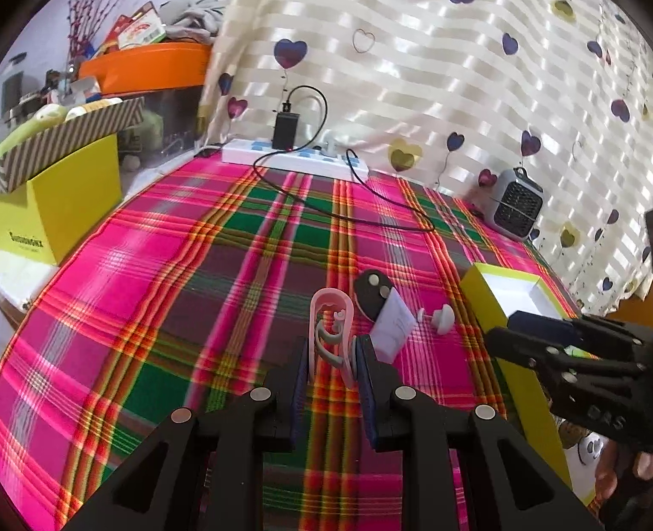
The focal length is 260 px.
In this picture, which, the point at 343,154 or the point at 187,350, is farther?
the point at 343,154

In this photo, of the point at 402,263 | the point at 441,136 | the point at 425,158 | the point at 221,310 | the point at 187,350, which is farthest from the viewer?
the point at 425,158

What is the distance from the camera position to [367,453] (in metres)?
0.122

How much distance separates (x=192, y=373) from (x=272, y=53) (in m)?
0.522

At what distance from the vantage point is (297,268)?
0.233 m

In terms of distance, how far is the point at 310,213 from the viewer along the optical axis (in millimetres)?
316

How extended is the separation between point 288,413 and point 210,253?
18.7 cm

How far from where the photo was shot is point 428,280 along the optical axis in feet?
0.867

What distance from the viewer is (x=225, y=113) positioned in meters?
0.443

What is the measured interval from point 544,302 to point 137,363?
44.1 centimetres

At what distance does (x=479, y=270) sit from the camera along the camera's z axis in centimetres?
23.7

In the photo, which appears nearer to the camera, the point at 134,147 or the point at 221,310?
the point at 221,310

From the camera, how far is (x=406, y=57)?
0.361m

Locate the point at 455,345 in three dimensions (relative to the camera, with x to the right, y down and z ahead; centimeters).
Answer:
(11.2, 6.8, 20.1)

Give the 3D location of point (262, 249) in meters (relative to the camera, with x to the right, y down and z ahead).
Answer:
(-0.061, -0.016, 0.243)

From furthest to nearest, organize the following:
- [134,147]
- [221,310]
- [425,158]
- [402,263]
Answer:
[425,158]
[134,147]
[402,263]
[221,310]

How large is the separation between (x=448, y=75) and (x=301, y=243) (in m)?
0.437

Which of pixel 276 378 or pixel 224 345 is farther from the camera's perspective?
pixel 224 345

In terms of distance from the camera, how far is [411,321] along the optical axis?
187mm

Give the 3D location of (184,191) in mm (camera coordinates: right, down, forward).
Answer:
(-187, -98, 300)

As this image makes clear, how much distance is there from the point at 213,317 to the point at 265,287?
0.050 metres

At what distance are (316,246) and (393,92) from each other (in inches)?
14.41

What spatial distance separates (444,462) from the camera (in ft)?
0.149
